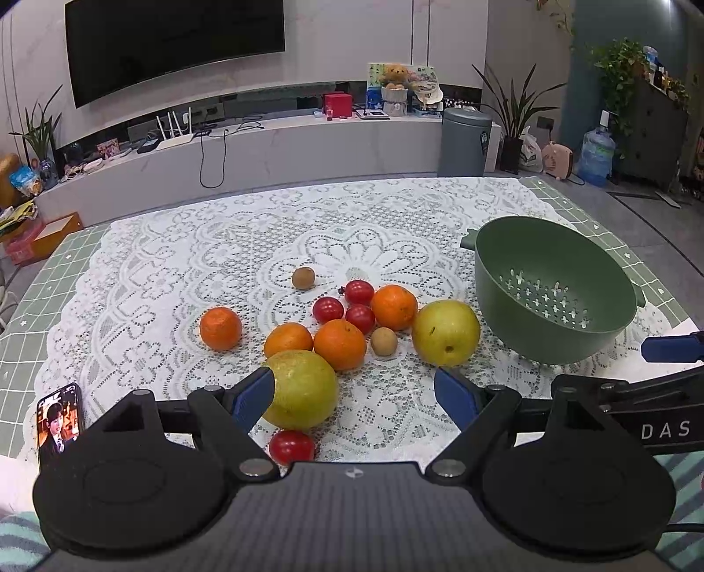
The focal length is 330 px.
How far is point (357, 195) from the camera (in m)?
0.577
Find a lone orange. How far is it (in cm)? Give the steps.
Pixel: (220, 328)
Opposite edges: (220, 306), (220, 352)
Apparent size = 352 - 306 = 46 px
True size ~ 4.5 cm
Depth = focal length * true size / apparent size = 330 * 4.5 / 46 = 32.3 cm
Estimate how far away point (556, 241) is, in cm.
36.1
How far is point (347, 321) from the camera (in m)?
0.303
